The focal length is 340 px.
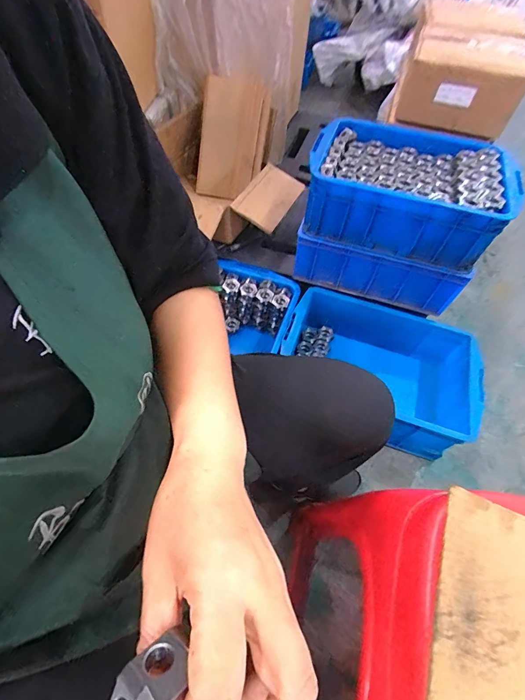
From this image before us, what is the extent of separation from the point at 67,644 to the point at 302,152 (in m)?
1.62

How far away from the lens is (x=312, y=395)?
1.411ft

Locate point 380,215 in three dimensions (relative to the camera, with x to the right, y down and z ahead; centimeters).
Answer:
(25.3, -28.9, 74.9)

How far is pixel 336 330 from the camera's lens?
102.5cm

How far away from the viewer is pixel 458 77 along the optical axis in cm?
83.5

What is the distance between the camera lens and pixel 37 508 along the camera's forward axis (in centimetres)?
18.4

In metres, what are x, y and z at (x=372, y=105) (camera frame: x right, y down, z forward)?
(0.690, -1.550, 2.215)

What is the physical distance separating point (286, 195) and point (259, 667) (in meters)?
1.03

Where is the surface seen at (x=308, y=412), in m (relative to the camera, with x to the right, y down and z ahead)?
(0.058, 0.080, 0.437)

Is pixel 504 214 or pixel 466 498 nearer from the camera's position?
pixel 466 498

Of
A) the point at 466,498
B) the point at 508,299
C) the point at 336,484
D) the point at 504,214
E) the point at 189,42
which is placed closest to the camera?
the point at 466,498

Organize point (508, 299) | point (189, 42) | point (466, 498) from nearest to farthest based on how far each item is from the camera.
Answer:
point (466, 498), point (189, 42), point (508, 299)

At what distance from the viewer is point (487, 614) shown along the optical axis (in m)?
0.27

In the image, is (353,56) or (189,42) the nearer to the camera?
(189,42)

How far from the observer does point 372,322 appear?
948 millimetres

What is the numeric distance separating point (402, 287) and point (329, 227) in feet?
0.79

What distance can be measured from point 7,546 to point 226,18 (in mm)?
1360

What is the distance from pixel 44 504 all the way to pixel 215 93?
3.868 feet

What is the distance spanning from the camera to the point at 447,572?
27.6 centimetres

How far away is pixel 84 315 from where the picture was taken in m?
0.19

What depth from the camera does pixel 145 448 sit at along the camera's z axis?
13.21 inches

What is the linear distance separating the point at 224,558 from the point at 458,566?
23.2 centimetres

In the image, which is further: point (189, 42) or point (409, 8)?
point (409, 8)
